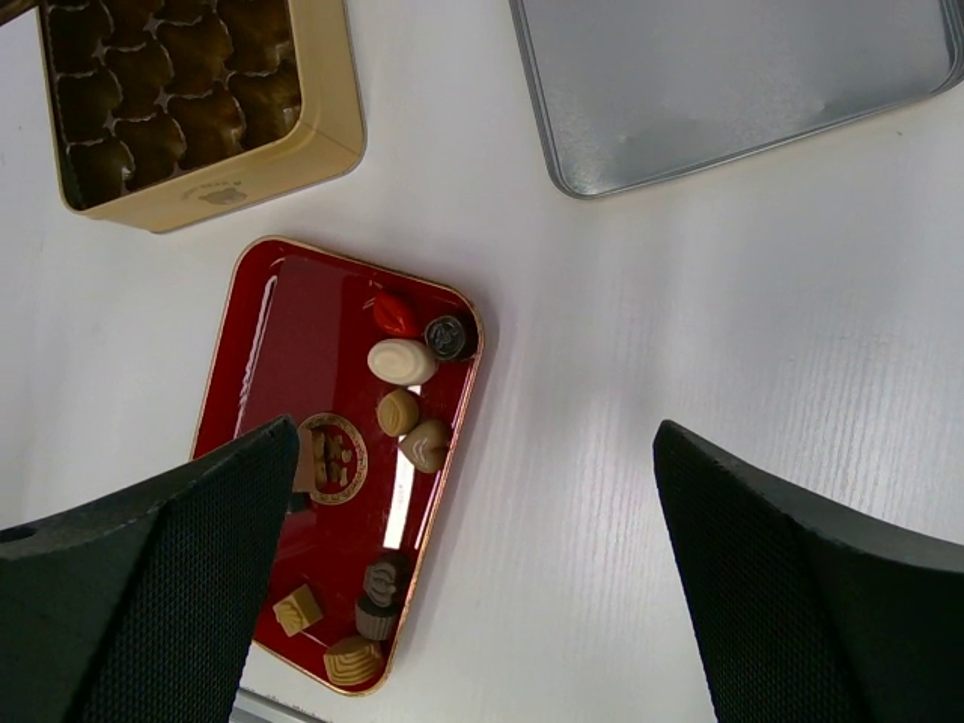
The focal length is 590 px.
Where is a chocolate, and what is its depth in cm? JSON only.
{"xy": [449, 335], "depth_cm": 31.1}
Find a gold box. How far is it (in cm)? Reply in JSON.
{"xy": [323, 146], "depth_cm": 31.5}
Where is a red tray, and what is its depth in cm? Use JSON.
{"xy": [298, 332], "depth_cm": 36.1}
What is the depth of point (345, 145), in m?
0.327
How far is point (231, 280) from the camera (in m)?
0.353
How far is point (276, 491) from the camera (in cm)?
13.5
